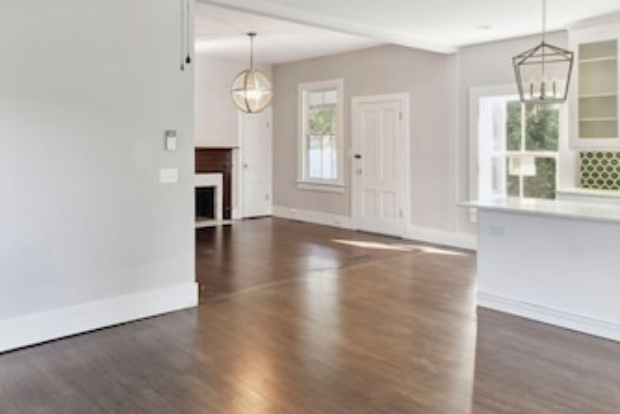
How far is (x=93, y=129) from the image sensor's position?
3.62 meters

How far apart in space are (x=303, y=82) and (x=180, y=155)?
17.0 ft

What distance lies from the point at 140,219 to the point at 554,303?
10.7 ft

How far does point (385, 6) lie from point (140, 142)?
275cm

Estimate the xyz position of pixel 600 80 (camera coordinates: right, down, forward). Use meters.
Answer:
(3.00, -1.37, 5.87)

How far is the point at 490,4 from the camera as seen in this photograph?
16.6 feet

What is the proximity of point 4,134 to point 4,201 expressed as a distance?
17.4 inches

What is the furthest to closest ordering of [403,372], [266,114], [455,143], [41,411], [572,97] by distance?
[266,114], [455,143], [572,97], [403,372], [41,411]

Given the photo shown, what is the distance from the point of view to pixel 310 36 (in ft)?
22.6

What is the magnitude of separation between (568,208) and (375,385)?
7.67 feet

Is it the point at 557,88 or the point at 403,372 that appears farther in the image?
the point at 557,88

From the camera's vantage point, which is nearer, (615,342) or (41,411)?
(41,411)

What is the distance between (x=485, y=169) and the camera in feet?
23.2

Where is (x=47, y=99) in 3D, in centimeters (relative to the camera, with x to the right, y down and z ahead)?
(-183, -75, 334)

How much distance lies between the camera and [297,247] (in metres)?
6.96

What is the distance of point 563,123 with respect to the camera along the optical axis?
612 centimetres

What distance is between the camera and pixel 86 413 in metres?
2.67

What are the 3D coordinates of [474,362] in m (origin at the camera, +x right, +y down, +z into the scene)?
(1.00, 0.96, 3.61)

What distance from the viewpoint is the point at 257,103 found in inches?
282

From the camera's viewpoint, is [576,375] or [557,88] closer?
[576,375]

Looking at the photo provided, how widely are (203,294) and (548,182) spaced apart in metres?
4.44

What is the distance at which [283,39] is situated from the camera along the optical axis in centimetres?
711

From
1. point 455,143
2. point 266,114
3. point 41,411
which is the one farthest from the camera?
point 266,114
